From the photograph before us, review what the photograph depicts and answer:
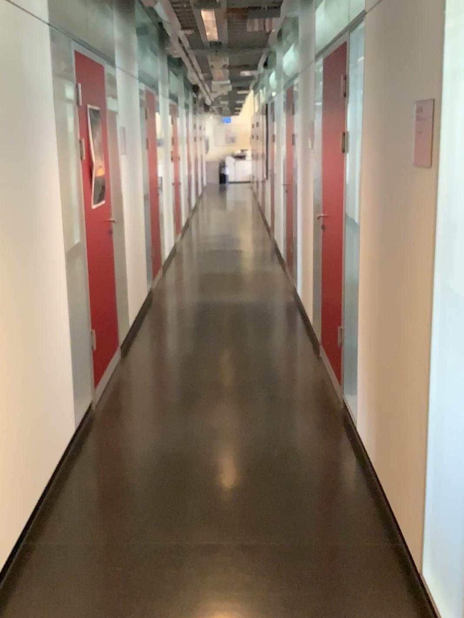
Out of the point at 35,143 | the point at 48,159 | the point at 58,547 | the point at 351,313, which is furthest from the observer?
the point at 351,313

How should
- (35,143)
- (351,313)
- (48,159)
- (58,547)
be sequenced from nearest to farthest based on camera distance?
(58,547), (35,143), (48,159), (351,313)

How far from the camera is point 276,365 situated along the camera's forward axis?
489 cm

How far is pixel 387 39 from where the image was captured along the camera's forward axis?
279cm

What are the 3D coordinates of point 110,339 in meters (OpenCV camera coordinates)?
(-0.85, 0.21, 4.86)

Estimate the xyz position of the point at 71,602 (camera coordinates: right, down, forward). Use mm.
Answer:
(-564, 1031, 2489)

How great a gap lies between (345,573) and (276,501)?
56cm

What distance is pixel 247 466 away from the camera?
11.5ft

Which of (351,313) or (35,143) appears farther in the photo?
(351,313)

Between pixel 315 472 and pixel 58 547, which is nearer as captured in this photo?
pixel 58 547

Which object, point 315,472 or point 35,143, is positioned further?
point 315,472

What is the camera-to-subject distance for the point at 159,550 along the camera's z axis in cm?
279

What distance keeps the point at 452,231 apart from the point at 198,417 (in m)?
2.41

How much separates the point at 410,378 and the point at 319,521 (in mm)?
828

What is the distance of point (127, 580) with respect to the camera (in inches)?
103

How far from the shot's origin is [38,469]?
3.02m

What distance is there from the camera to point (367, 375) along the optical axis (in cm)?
337

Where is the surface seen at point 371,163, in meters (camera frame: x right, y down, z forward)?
(0.63, -0.66, 3.16)

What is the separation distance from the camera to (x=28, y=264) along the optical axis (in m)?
2.91

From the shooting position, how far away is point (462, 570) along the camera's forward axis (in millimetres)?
2069

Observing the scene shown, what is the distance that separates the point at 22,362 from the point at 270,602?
4.30 feet

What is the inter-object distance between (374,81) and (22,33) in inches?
59.9

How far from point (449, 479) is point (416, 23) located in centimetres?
148
